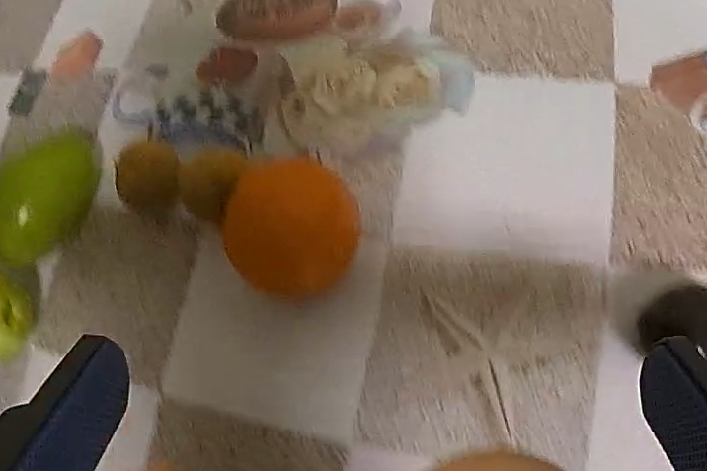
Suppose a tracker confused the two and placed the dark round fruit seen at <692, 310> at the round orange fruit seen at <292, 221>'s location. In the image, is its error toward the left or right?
Left
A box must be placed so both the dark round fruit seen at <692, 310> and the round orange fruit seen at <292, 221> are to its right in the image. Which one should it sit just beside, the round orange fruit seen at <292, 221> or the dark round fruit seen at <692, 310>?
The round orange fruit
